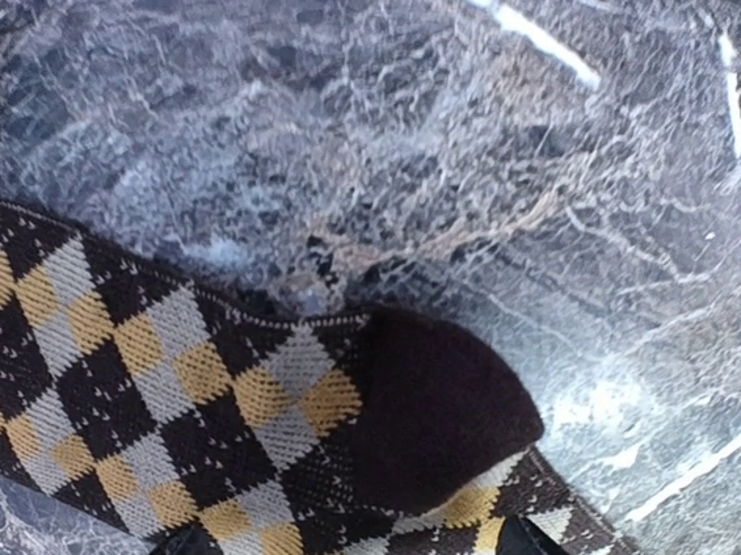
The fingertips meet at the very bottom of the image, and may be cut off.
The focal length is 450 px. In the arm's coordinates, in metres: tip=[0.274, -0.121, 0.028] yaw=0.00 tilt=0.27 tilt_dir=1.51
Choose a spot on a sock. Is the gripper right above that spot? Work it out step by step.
Sock: pixel (348, 455)
Spot straight below the gripper: (353, 519)
Offset right in the picture ≈ -0.001 m
Offset up in the picture ≈ 0.019 m
Picture right, in the arm's axes = (cos(yaw), sin(yaw)) = (cos(0.00), sin(0.00)) = (1.000, 0.000)
Picture up, in the arm's axes = (-sin(yaw), cos(yaw)) = (0.000, 1.000)
Move = offset right × picture right + offset up × picture up = -0.001 × (1.000, 0.000) + 0.019 × (0.000, 1.000) = (-0.001, 0.019) m
New position = tip + move = (0.274, -0.121) + (-0.001, 0.019) = (0.273, -0.102) m
Length of the move = √((-0.001)² + 0.019²) = 0.019 m
Lined up (within 0.02 m)? 0.019 < 0.02, so yes
